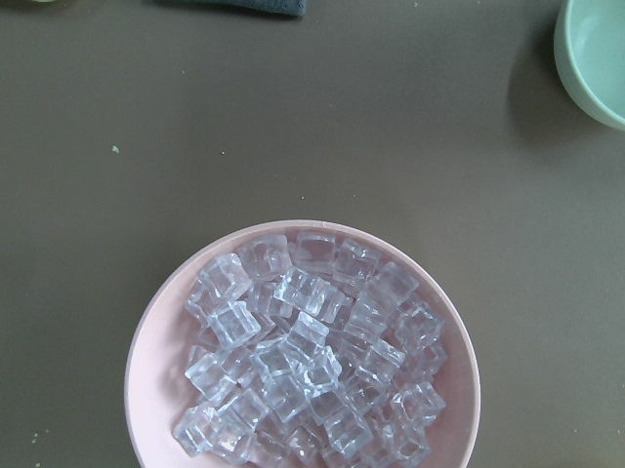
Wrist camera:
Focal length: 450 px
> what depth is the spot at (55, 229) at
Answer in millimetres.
356 mm.
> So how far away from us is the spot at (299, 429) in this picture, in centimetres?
30.4 cm.
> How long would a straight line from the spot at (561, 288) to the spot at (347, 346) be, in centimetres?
17.4 cm.
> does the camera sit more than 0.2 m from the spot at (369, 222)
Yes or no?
Yes.
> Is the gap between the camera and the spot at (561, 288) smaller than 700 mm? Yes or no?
Yes.
